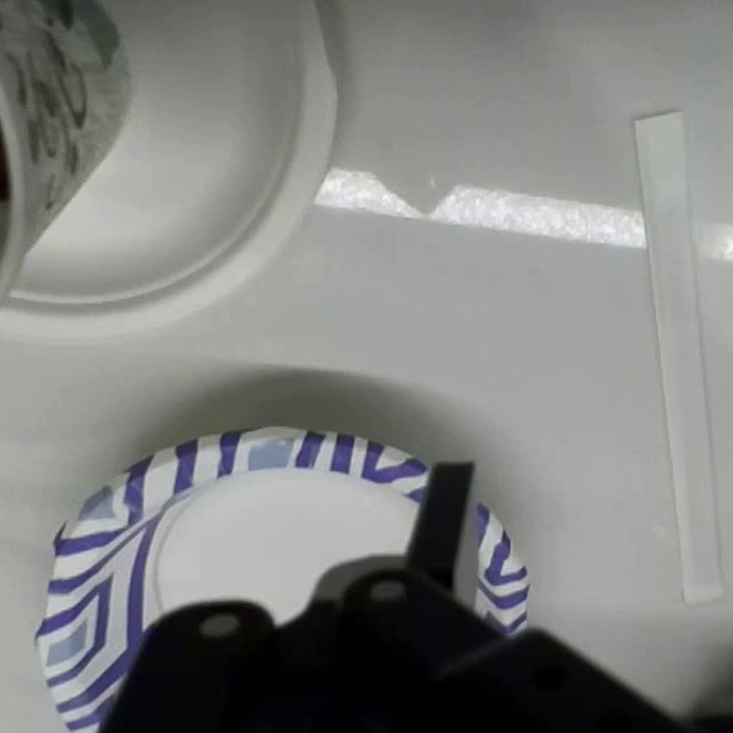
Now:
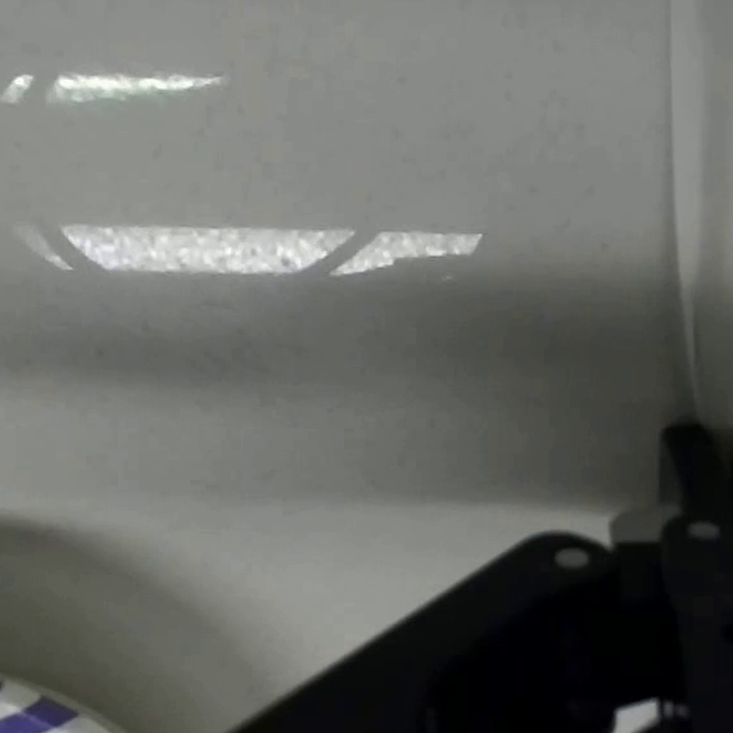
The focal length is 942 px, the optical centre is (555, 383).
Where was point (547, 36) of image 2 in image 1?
out of view
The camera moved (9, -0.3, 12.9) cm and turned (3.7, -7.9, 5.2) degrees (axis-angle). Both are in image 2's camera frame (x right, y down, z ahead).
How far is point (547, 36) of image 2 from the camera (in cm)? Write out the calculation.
Match in image 1: out of view, so can't triangulate
Depth by eye ≈ 14.6 cm
